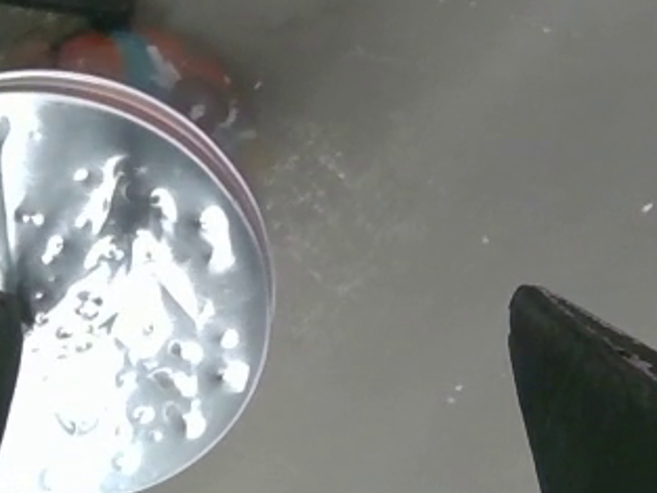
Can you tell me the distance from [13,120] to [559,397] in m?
0.10

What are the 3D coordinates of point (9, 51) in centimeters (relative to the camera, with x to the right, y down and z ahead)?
(-9.0, -5.5, 22.3)

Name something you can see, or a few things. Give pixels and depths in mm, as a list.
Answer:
- lid [43,294]: 144 mm

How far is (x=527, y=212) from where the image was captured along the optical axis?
0.852 ft

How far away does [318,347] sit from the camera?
0.27 m

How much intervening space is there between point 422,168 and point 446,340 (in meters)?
0.06

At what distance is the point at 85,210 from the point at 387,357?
0.15m

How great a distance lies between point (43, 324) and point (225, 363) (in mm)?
34

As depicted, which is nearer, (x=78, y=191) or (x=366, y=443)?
(x=78, y=191)

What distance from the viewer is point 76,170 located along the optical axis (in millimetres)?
137

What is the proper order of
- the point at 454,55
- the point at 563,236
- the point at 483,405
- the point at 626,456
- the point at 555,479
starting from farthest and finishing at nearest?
the point at 483,405
the point at 563,236
the point at 454,55
the point at 555,479
the point at 626,456

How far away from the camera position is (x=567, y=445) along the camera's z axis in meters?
0.12

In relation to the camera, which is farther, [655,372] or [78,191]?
[78,191]

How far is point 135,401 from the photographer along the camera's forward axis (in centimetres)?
15.4

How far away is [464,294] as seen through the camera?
0.27 meters

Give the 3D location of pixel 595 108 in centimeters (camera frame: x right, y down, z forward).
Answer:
(8.0, -4.2, 24.9)

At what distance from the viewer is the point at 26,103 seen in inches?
5.19

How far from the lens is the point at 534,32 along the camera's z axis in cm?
23.8
